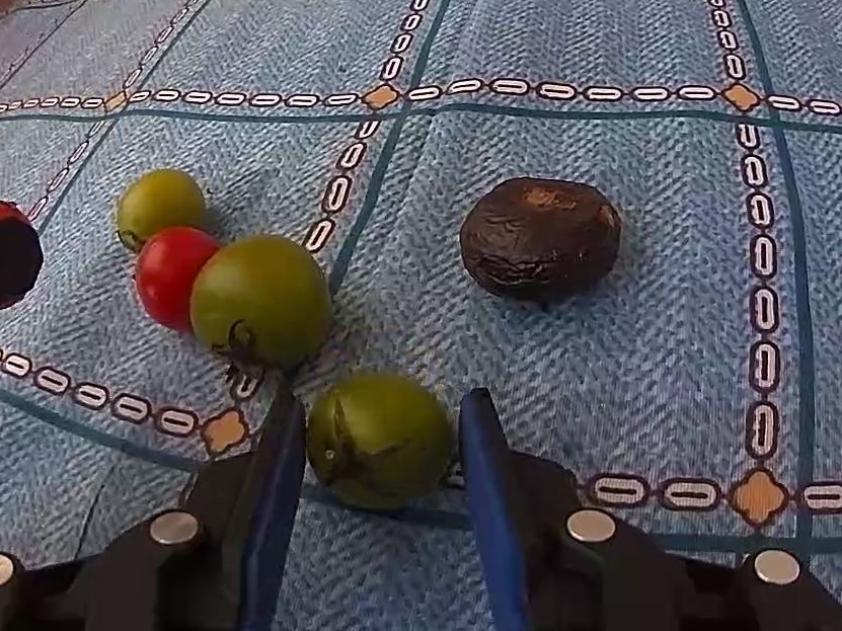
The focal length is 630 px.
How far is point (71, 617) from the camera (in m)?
0.063
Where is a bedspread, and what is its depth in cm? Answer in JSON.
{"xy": [768, 68], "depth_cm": 18.4}
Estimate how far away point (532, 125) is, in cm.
19.6
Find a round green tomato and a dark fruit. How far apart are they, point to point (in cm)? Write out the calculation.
Round green tomato: pixel (261, 306), depth ≈ 14.1 cm
Dark fruit: pixel (542, 242), depth ≈ 13.4 cm
Offset across the image ≈ 6.4 cm
Depth offset = 14.1 - 13.4 = 0.7 cm
Straight-line distance = √(offset across the image² + depth offset²) = √(6.4² + 0.7²) = 6.4 cm
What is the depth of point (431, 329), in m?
0.157
